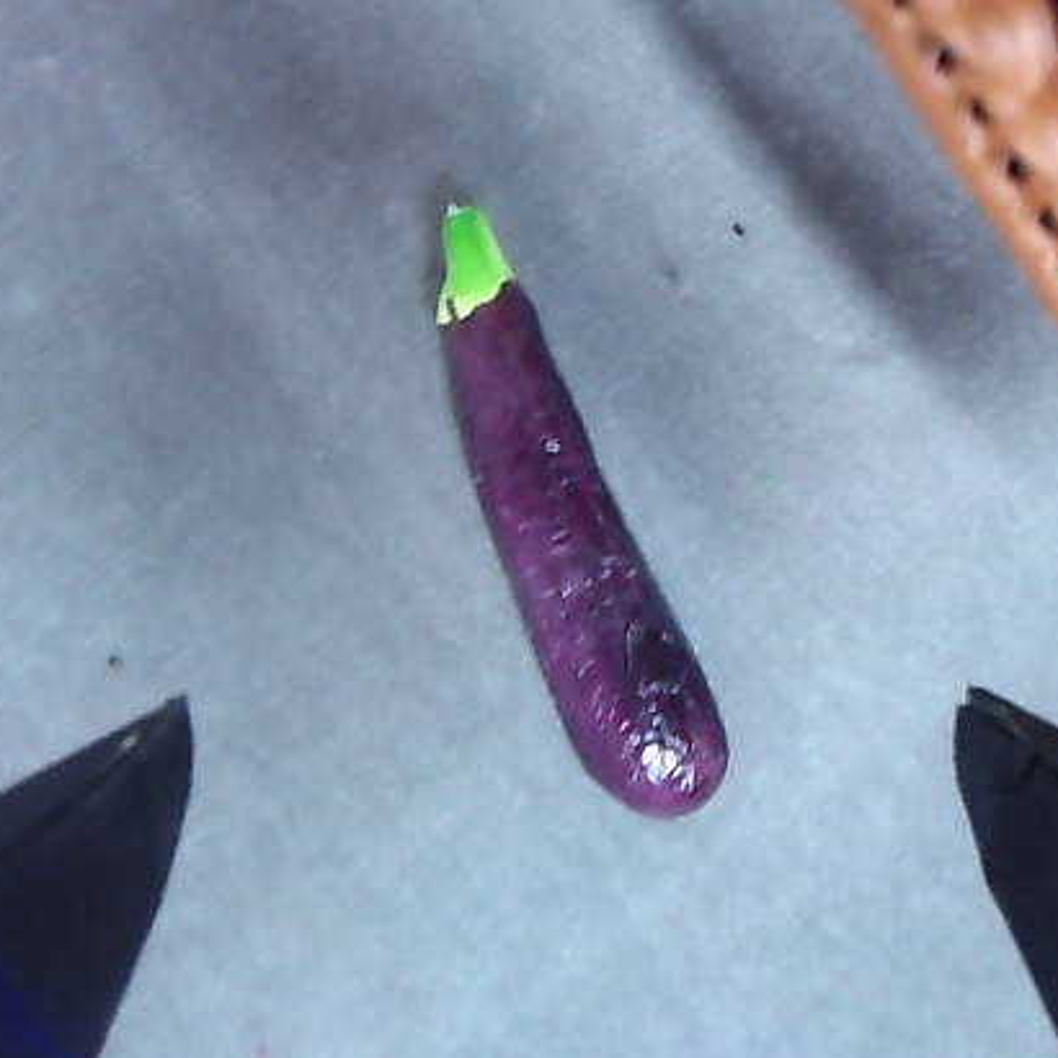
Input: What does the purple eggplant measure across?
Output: 3.4 centimetres.
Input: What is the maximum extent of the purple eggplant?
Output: 15.8 centimetres.
